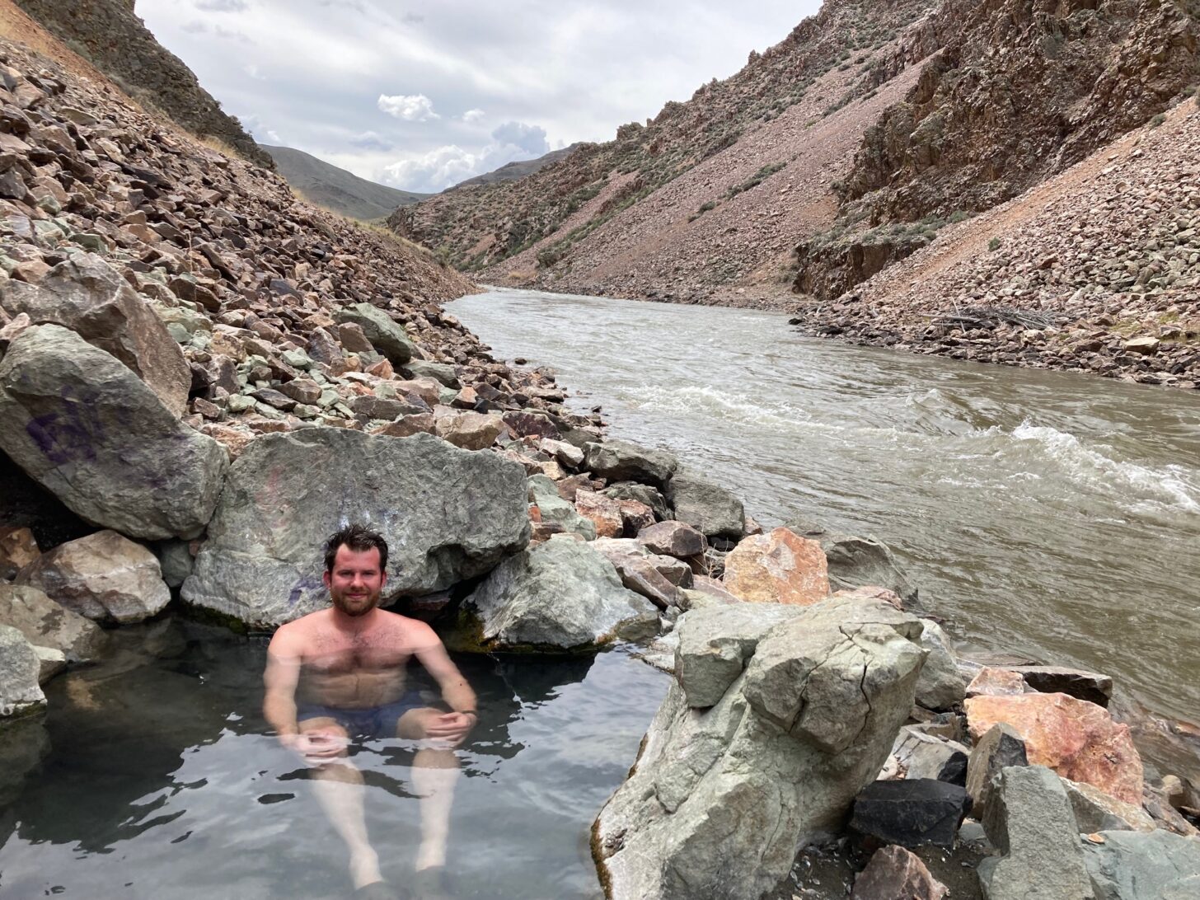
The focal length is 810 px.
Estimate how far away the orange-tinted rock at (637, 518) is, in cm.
640.2
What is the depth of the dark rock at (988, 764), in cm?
287.3
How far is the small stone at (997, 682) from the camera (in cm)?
404.3
